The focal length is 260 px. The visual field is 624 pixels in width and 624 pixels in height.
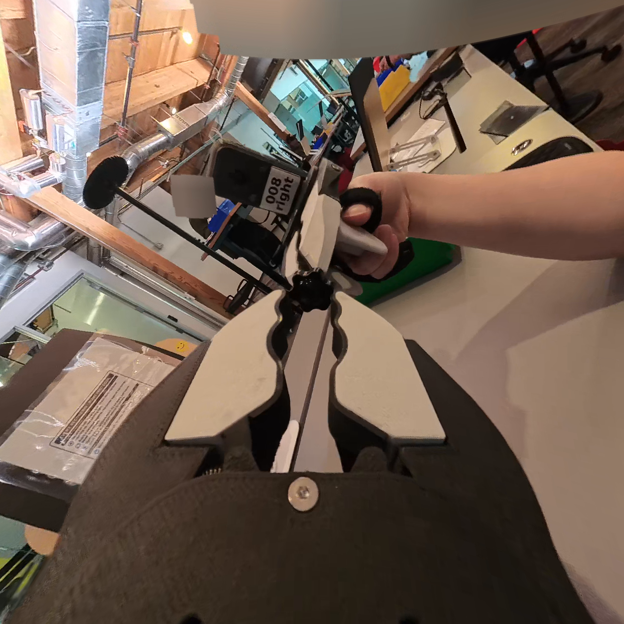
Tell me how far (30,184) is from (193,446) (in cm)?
337.8

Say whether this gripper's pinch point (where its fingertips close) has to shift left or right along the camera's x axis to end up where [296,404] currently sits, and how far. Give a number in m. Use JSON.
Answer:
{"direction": "left", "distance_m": 0.037}

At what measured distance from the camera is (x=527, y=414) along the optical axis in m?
0.270

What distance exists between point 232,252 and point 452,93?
2.203 meters

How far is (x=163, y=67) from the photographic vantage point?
4303 millimetres

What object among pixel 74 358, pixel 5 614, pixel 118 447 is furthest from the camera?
pixel 5 614

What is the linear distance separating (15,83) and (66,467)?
12.832ft

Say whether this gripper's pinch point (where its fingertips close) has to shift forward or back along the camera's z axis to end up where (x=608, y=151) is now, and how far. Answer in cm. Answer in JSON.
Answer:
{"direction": "forward", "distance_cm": 10.3}

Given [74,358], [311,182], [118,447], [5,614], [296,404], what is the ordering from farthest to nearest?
[5,614], [296,404], [74,358], [311,182], [118,447]

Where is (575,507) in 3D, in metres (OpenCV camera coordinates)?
(0.213, 0.158, 0.212)

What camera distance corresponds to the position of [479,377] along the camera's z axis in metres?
0.329

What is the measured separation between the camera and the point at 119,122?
3435 millimetres

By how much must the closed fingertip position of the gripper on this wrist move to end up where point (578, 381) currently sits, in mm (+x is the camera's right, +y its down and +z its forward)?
(259, 76, 110)

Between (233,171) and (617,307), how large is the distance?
0.392 metres

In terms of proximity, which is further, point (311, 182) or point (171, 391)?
point (311, 182)

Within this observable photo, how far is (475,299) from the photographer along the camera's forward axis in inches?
15.73

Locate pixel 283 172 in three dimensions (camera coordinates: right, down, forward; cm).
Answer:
(-2.6, -12.6, 23.7)

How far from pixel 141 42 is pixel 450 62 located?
459.0 centimetres

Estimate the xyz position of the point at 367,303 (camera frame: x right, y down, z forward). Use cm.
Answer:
(13.4, -2.1, 62.9)

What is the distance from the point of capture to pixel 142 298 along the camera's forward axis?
3.909 m

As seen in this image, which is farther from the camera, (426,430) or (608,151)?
(608,151)

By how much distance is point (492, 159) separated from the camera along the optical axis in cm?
56.6

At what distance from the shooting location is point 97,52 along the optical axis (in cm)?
201.4

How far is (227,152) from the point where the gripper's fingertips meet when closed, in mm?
156

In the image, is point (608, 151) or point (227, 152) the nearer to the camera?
point (227, 152)

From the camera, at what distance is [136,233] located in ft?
15.970

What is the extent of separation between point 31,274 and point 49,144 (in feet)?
5.940
